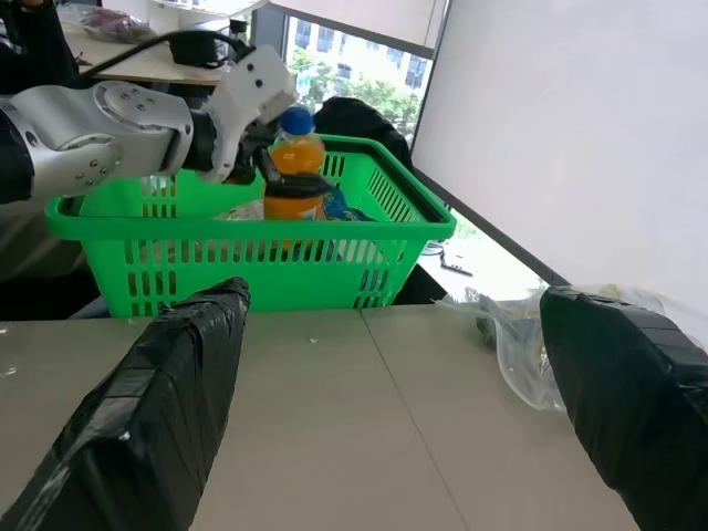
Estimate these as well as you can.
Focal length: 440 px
* **estimated 3D distance, the point at (352,189) to the point at (212,166):** 368 mm.
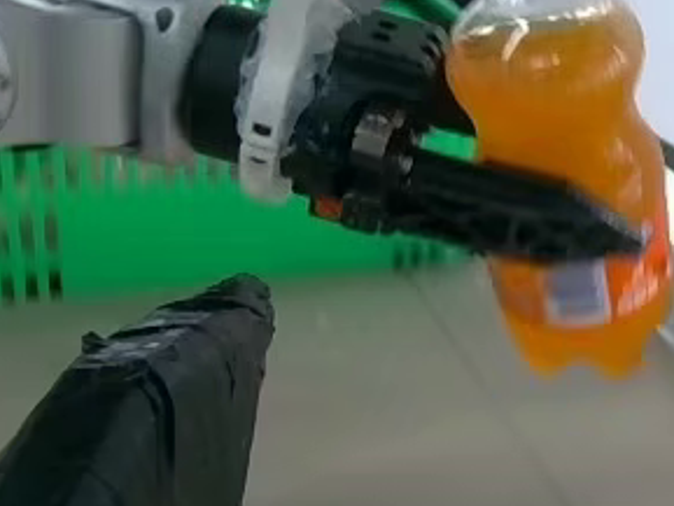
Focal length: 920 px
* **estimated 3D distance, the point at (73,106) to the point at (17,460):** 241 mm.
